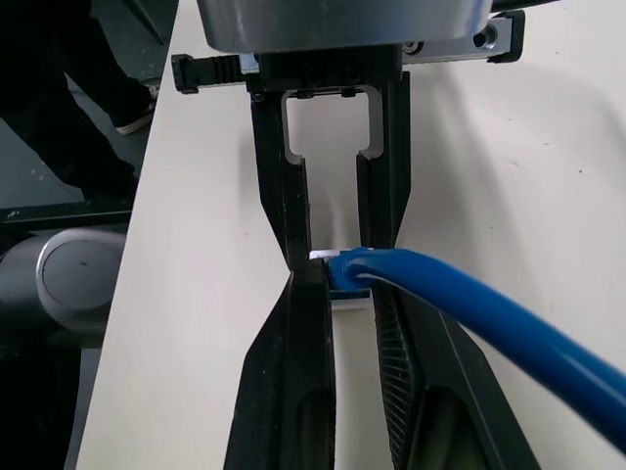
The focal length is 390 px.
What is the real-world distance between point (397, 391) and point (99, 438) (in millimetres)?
131

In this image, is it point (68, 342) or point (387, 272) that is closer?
point (387, 272)

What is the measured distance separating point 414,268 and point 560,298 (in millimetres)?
105

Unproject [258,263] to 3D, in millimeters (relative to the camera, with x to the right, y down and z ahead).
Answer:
(-21, 9, 163)

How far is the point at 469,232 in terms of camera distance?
0.508 feet

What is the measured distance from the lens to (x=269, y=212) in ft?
0.407

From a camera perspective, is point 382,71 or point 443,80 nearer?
point 382,71

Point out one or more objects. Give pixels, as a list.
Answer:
- cable (460, 304)

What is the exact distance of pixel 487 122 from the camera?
0.175 metres

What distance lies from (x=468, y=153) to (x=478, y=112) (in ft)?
0.079

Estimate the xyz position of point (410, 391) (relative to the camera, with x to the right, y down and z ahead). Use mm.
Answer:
(16, 24, 63)

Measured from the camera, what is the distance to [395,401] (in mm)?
71

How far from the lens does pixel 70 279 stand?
0.300 m

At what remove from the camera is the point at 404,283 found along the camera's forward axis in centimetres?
6.8

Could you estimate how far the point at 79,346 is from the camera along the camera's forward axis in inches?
12.50

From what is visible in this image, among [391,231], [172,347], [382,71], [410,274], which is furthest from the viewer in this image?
[172,347]

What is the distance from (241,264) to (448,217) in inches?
3.48

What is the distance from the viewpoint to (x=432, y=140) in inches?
6.92
